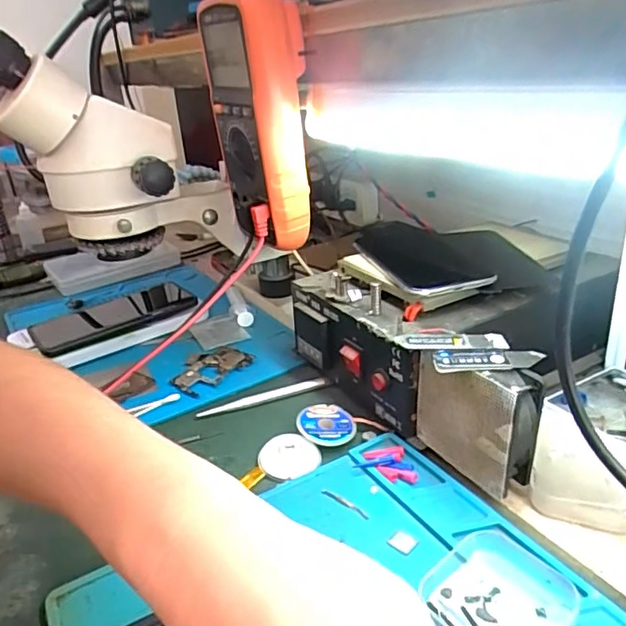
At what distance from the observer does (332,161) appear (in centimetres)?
88.0

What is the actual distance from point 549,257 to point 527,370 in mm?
170

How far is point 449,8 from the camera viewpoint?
27.2cm

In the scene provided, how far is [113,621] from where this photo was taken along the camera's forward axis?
28.8 cm

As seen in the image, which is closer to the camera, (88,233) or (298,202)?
(298,202)

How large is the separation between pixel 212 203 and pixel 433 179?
32.1 centimetres

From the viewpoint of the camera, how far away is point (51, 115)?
43.2 centimetres

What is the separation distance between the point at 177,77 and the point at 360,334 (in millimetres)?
406

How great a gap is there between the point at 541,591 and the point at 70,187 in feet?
1.521

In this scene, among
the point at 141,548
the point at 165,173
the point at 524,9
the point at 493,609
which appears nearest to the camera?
the point at 141,548

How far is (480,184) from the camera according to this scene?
27.46 inches

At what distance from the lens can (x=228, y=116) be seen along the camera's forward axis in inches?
16.36

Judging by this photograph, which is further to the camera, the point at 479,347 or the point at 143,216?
the point at 143,216

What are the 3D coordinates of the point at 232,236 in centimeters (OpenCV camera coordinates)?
(-8.3, -7.8, 56.0)

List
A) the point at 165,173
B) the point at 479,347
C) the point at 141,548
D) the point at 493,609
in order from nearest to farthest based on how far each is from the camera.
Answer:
1. the point at 141,548
2. the point at 493,609
3. the point at 479,347
4. the point at 165,173

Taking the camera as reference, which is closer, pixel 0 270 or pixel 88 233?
pixel 88 233

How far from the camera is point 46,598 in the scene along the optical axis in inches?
11.98

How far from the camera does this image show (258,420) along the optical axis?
0.471 metres

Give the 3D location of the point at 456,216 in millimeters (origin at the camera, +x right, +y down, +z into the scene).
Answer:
(203, -136, 769)

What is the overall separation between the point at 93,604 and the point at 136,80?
693 millimetres

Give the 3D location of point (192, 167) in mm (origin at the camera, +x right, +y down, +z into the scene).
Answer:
(-272, -330, 1236)

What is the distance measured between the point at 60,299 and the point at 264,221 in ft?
1.411

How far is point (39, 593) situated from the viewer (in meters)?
0.310
